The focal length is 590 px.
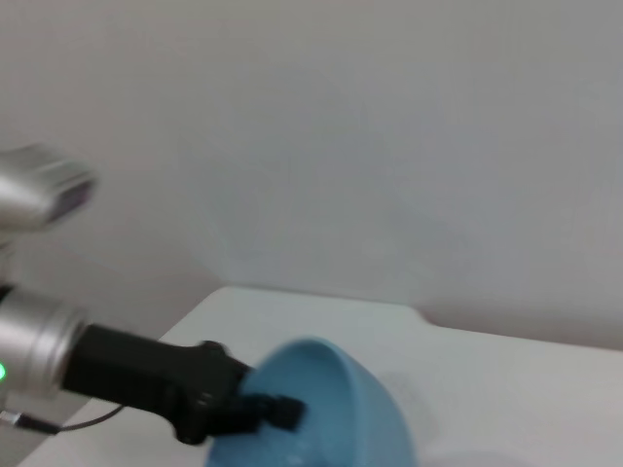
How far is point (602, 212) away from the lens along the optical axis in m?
0.422

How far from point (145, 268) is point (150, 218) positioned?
0.446ft

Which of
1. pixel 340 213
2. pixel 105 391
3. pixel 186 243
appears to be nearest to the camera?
pixel 105 391

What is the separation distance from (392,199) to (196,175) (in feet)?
0.871

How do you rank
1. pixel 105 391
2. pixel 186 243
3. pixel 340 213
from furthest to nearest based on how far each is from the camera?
pixel 186 243 → pixel 340 213 → pixel 105 391

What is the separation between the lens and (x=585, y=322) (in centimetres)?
48.9

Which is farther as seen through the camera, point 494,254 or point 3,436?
point 3,436

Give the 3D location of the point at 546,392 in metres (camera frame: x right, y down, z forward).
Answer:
(0.170, 0.117, 0.443)

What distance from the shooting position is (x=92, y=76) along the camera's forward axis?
2.256 feet

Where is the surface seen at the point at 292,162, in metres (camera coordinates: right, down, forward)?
(-0.025, -0.070, 0.575)

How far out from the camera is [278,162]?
23.15 inches

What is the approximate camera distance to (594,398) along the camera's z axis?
420 millimetres

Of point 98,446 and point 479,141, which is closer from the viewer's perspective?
point 479,141

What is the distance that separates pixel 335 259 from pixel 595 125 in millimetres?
315

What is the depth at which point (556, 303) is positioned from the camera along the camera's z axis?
495mm

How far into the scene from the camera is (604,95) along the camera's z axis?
0.374 m

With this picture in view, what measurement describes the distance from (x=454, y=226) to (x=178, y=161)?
34.3 cm

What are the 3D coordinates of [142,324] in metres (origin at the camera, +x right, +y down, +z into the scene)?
(-0.313, 0.160, 1.057)

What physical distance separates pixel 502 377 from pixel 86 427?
1.604 feet

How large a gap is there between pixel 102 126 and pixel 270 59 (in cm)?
32.8

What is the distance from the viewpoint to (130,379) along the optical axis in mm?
400

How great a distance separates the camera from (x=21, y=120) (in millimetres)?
865
